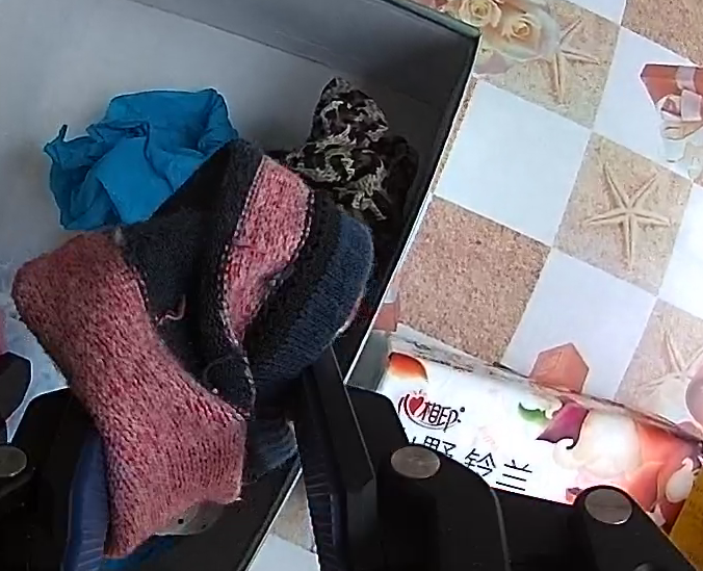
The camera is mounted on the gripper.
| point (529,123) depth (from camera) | 31 cm |
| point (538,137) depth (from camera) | 31 cm |
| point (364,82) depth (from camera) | 31 cm |
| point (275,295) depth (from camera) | 11 cm |
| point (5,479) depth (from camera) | 7 cm |
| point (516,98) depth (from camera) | 31 cm |
